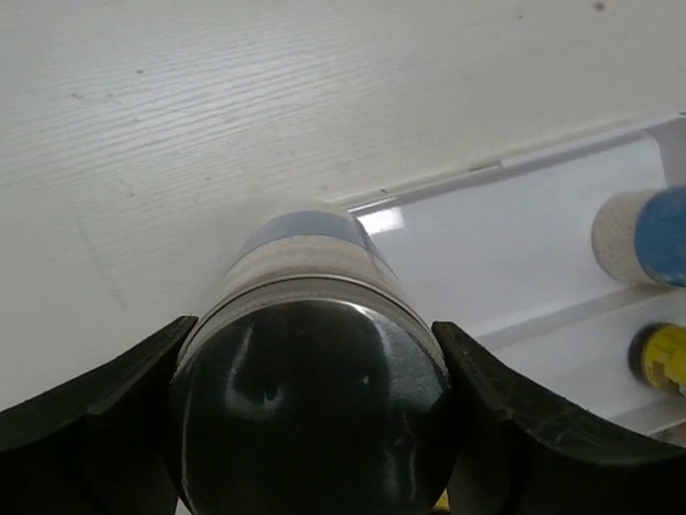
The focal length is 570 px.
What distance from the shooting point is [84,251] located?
30.9cm

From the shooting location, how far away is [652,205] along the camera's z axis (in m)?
0.320

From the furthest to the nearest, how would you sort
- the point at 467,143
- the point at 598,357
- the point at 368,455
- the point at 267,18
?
the point at 598,357 → the point at 467,143 → the point at 267,18 → the point at 368,455

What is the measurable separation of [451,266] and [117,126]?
0.209 m

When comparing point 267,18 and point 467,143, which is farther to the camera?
point 467,143

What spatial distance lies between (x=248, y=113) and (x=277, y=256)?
208 millimetres

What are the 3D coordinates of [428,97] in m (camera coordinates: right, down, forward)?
(0.051, -0.096, 0.342)

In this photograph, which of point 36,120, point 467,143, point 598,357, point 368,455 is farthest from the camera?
point 598,357

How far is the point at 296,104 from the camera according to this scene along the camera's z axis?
326 mm

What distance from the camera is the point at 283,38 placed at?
323 millimetres

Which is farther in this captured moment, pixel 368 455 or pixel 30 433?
pixel 368 455

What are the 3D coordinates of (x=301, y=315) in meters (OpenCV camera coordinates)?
(-0.007, 0.010, 0.102)

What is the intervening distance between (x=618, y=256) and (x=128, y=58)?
1.006 ft

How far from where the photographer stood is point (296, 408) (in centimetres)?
10.3

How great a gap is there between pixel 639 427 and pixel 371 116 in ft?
0.880

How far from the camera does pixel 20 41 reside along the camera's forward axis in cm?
29.6

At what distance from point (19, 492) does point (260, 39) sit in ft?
0.973

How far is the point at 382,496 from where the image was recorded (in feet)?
0.353

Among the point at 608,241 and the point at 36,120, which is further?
the point at 608,241

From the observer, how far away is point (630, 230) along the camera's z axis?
332 mm

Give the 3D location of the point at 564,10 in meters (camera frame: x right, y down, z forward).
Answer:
(0.138, -0.154, 0.355)

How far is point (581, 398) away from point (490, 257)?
0.115 metres

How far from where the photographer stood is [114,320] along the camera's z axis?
12.36 inches
